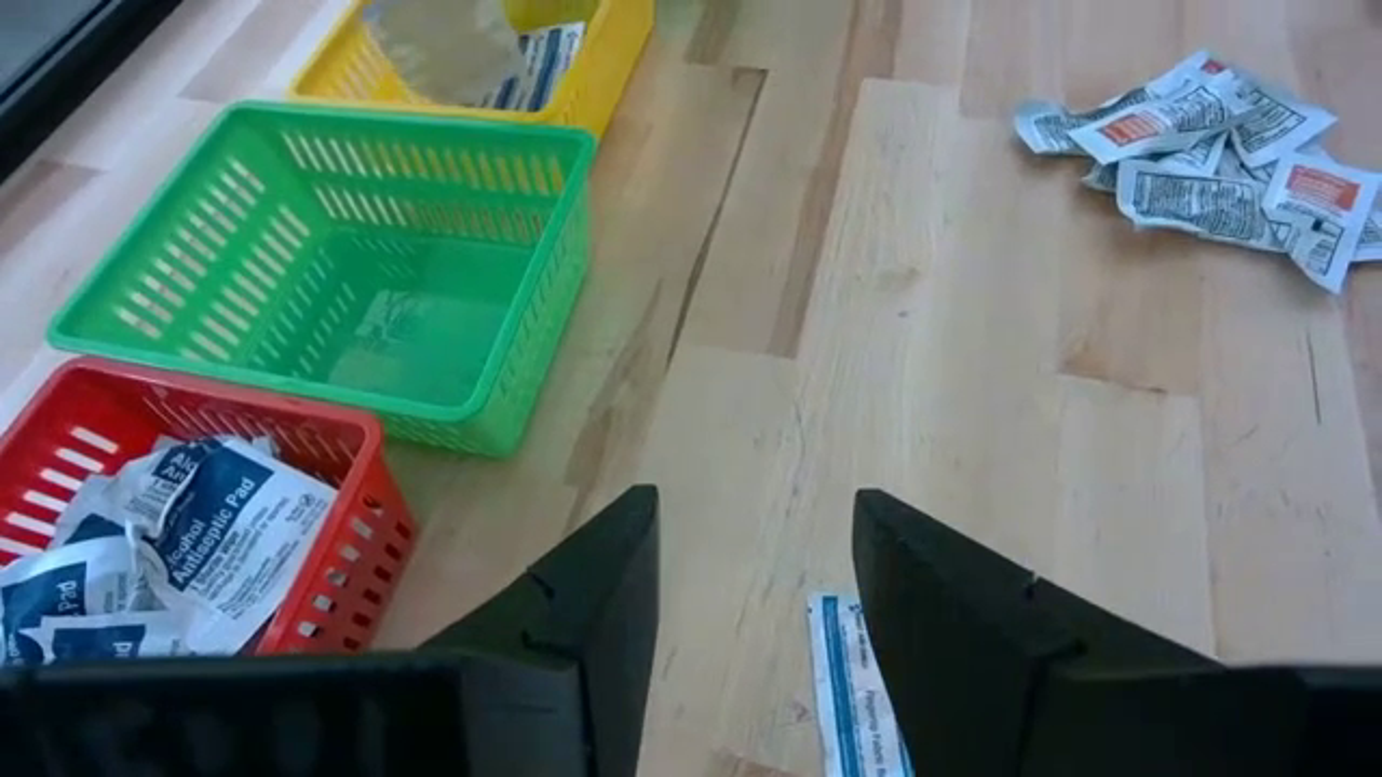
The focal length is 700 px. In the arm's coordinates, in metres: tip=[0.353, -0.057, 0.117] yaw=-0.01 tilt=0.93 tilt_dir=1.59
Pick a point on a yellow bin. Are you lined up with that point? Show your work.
Yellow bin: pixel (348, 76)
Going straight down, the gripper lands at: (750, 670)
Gap right in the image ≈ -0.155 m
Gap up in the image ≈ 0.220 m
Image right, in the arm's axes = (cos(yaw), sin(yaw)) = (cos(-0.01), sin(-0.01)) = (1.000, -0.010)
Image up, in the arm's axes = (-sin(yaw), cos(yaw)) = (0.010, 1.000)
Move = gap right × image right + gap up × image up = -0.155 × (1.000, -0.010) + 0.220 × (0.010, 1.000) = (-0.153, 0.222) m
Goal = tip + move = (0.353, -0.057) + (-0.153, 0.222) = (0.200, 0.165) m
Length of the move = √((-0.153)² + 0.222²) = 0.270 m
Lined up (within 0.02 m)? 0.270 ≥ 0.02, so no
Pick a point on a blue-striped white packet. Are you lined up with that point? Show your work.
Blue-striped white packet: pixel (860, 741)
Going straight down, the gripper lands at: (750, 670)
Gap right in the image ≈ 0.029 m
Gap up in the image ≈ -0.019 m
Image right, in the arm's axes = (cos(yaw), sin(yaw)) = (cos(-0.01), sin(-0.01)) = (1.000, -0.010)
Image up, in the arm's axes = (-sin(yaw), cos(yaw)) = (0.010, 1.000)
Move = gap right × image right + gap up × image up = 0.029 × (1.000, -0.010) + (-0.019) × (0.010, 1.000) = (0.029, -0.019) m
Goal = tip + move = (0.353, -0.057) + (0.029, -0.019) = (0.382, -0.076) m
Length of the move = √(0.029² + (-0.019)²) = 0.035 m
Lined up (within 0.02 m)? 0.035 ≥ 0.02, so no
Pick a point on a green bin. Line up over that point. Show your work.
Green bin: pixel (348, 262)
Going straight down, the gripper lands at: (750, 670)
Gap right in the image ≈ -0.164 m
Gap up in the image ≈ 0.165 m
Image right, in the arm's axes = (cos(yaw), sin(yaw)) = (cos(-0.01), sin(-0.01)) = (1.000, -0.010)
Image up, in the arm's axes = (-sin(yaw), cos(yaw)) = (0.010, 1.000)
Move = gap right × image right + gap up × image up = -0.164 × (1.000, -0.010) + 0.165 × (0.010, 1.000) = (-0.162, 0.167) m
Goal = tip + move = (0.353, -0.057) + (-0.162, 0.167) = (0.191, 0.110) m
Length of the move = √((-0.162)² + 0.167²) = 0.233 m
Lined up before the move (within 0.02 m)? 0.233 ≥ 0.02, so no
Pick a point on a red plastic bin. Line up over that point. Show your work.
Red plastic bin: pixel (102, 409)
Going straight down, the gripper lands at: (750, 670)
Gap right in the image ≈ -0.199 m
Gap up in the image ≈ 0.070 m
Image right, in the arm's axes = (cos(yaw), sin(yaw)) = (cos(-0.01), sin(-0.01)) = (1.000, -0.010)
Image up, in the arm's axes = (-sin(yaw), cos(yaw)) = (0.010, 1.000)
Move = gap right × image right + gap up × image up = -0.199 × (1.000, -0.010) + 0.070 × (0.010, 1.000) = (-0.198, 0.072) m
Goal = tip + move = (0.353, -0.057) + (-0.198, 0.072) = (0.155, 0.015) m
Length of the move = √((-0.198)² + 0.072²) = 0.211 m
Lined up before the move (within 0.02 m)? 0.211 ≥ 0.02, so no
